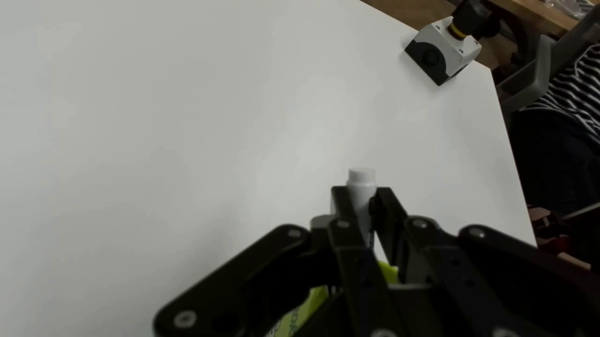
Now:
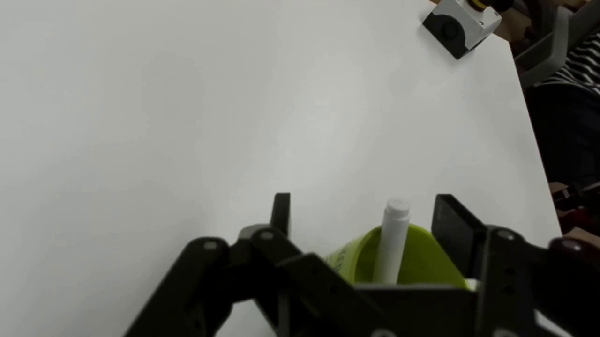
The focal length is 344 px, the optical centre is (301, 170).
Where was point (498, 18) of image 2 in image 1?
[478, 46]
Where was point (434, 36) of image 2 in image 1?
[416, 63]
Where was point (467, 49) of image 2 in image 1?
[447, 76]
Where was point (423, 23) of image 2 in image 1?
[405, 50]
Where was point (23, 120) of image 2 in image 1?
out of view
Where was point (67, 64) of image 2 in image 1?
[34, 87]
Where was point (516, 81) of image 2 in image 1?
[497, 108]
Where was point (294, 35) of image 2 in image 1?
[274, 60]
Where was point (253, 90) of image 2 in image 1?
[228, 114]
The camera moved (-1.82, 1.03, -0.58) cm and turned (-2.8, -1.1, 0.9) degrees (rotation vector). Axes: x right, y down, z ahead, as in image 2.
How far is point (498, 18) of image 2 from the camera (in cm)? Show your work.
Same point in image 1: (478, 46)
Lens distortion: small
Without the rotation = (478, 46) rotated by (2.8, 1.1, -0.9) degrees = (488, 22)
Shift in x = 488 - 498 = -10 px
Pixels from centre = 488 - 301 = 187 px
Depth = (focal length * move right - pixels from centre * move ahead) / shift = (344 * (-1.82) - 187 * (-0.58)) / (-10) = (-626.08 - (-108.46)) / (-10) = -517.62 / (-10) = 51.8 cm
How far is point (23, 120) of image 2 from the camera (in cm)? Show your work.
Same point in image 1: out of view, so can't triangulate
Estimated depth ≈ 25.0 cm
